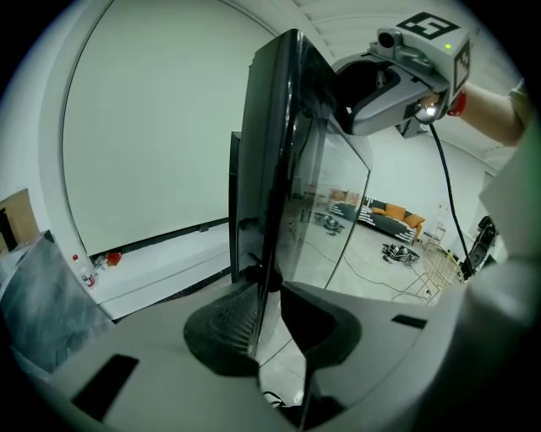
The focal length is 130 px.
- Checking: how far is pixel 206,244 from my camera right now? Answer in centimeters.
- roughly 92.1 centimeters
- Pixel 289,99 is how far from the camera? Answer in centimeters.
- roughly 6.4 centimeters
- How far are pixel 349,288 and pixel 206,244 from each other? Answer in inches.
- roughly 55.8 inches
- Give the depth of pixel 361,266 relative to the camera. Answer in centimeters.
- roughly 140.1 centimeters
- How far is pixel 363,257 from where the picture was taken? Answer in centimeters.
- roughly 156.5 centimeters
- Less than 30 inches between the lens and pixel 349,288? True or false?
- false
